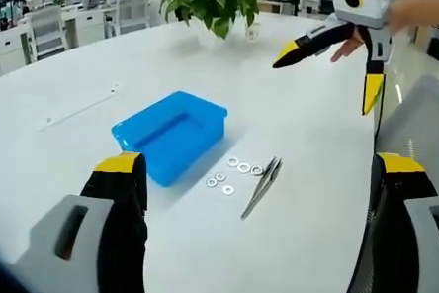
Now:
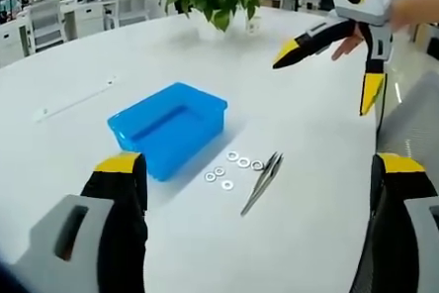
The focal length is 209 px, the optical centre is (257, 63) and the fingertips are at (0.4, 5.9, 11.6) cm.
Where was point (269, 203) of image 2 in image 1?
[269, 207]
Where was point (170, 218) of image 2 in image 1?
[173, 222]
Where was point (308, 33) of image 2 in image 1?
[308, 34]
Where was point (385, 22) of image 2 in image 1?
[383, 24]
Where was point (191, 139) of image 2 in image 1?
[192, 146]
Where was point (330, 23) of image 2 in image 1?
[330, 26]
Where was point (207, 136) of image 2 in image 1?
[207, 143]
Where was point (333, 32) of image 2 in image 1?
[333, 34]
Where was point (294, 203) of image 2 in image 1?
[293, 207]
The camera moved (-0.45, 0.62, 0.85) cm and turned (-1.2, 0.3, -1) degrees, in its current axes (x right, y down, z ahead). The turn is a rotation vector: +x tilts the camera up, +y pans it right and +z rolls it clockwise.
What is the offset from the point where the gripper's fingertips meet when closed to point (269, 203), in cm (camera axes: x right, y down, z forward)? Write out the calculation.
In image 1: (269, 207)
Lens distortion: too large to triangulate
Depth ≈ 21.6 cm
Right of the camera ≈ 1.5 cm
Down from the camera ≈ 17.3 cm
From the fingertips = (right, down, depth) − fingertips = (1.5, 17.3, 21.6) − (0.4, 5.9, 11.6) = (1.1, 11.4, 10.0) cm
Between the fingers? no
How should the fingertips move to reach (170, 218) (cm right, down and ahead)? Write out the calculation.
In image 1: (173, 222)
Lens distortion: too large to triangulate
Depth ≈ 17.6 cm
Right of the camera ≈ -10.0 cm
Down from the camera ≈ 17.9 cm
From the fingertips = (right, down, depth) − fingertips = (-10.0, 17.9, 17.6) − (0.4, 5.9, 11.6) = (-10.4, 12.0, 6.0) cm
Between the fingers? no
